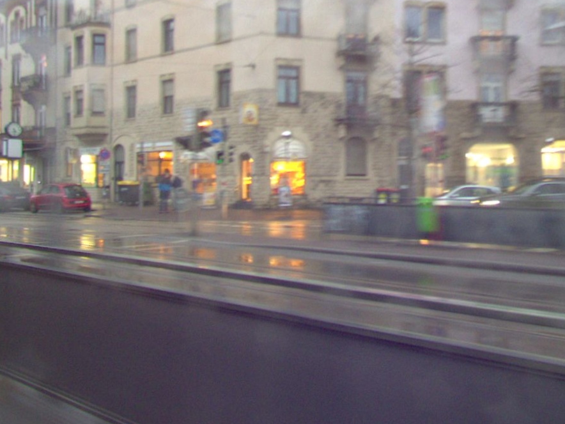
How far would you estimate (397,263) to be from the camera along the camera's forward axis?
11.3 metres

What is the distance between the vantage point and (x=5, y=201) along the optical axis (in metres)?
36.9

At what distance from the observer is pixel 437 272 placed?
10306 mm

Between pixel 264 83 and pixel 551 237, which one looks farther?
pixel 264 83

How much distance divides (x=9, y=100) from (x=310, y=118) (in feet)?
98.8

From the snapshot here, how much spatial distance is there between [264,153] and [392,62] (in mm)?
8316

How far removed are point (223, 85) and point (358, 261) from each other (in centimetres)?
2385

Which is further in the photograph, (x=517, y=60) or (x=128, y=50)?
(x=128, y=50)

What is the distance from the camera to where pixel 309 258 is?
40.9 ft

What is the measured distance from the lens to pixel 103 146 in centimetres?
4187

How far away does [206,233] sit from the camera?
19.3 metres

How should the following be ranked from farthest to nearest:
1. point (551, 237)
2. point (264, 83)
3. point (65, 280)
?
point (65, 280)
point (264, 83)
point (551, 237)

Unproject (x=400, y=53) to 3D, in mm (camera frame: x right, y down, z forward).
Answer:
(6288, -8170, 33041)

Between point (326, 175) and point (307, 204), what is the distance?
70.6 inches

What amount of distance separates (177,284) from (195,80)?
11.1m

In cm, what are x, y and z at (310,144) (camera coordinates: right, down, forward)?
(150, -338, 3248)

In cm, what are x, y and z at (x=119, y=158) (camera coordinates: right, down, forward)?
(-1011, -328, 4119)

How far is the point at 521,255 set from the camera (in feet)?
35.8

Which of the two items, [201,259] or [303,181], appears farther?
[303,181]

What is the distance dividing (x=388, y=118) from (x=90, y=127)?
769 inches

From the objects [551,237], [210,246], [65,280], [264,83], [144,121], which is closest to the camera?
[551,237]

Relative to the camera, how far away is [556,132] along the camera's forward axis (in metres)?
32.9

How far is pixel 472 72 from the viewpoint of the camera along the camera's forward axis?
3326 centimetres
